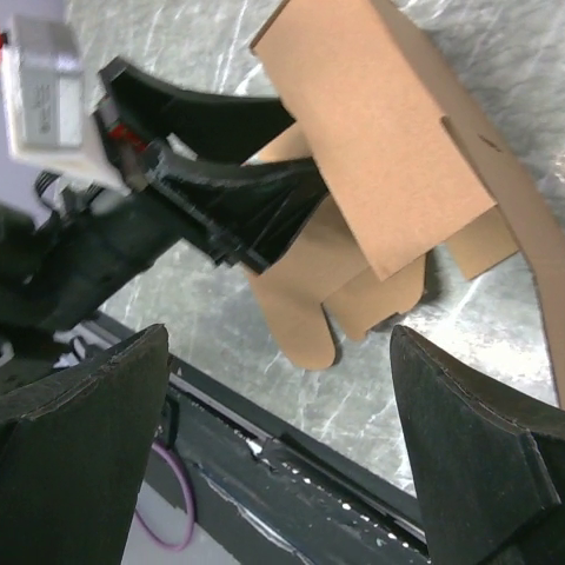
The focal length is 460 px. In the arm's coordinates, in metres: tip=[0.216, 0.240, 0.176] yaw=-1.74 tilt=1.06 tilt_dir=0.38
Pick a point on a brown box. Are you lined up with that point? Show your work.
Brown box: pixel (420, 173)
Spot straight below the gripper: (482, 304)
Offset right in the picture ~ 0.017 m, ignoring height (the point only appears left of the landing spot because of the viewpoint)
Offset up in the picture ~ 0.059 m
Picture right, in the arm's axes = (cos(yaw), sin(yaw)) = (cos(-1.74), sin(-1.74)) = (-0.168, -0.986)
Picture up, in the arm's axes = (-sin(yaw), cos(yaw)) = (0.986, -0.168)
Move = offset right * picture right + offset up * picture up = 0.017 * (-0.168, -0.986) + 0.059 * (0.986, -0.168) = (0.055, -0.027) m
New position = tip + move = (0.216, 0.240) + (0.055, -0.027) = (0.271, 0.213) m
Length of the move = sqrt(0.055**2 + (-0.027)**2) = 0.061 m
Lined up (within 0.02 m)? 0.061 >= 0.02, so no
